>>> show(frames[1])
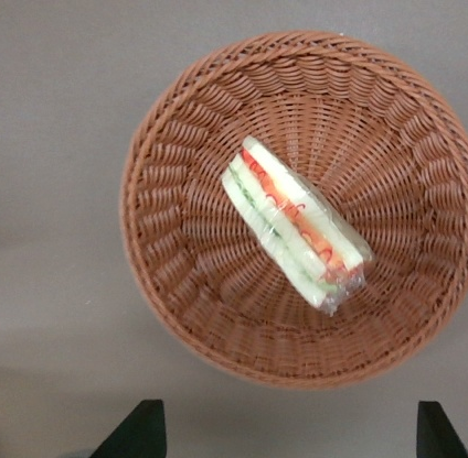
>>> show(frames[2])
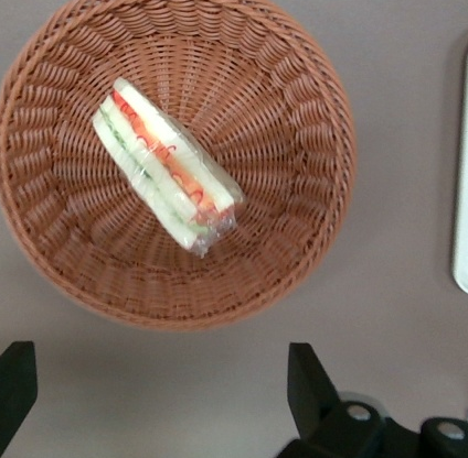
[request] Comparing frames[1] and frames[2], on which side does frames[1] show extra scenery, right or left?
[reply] left
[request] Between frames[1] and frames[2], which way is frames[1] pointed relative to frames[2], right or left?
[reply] left
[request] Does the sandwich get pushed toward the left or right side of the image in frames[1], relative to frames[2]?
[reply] right
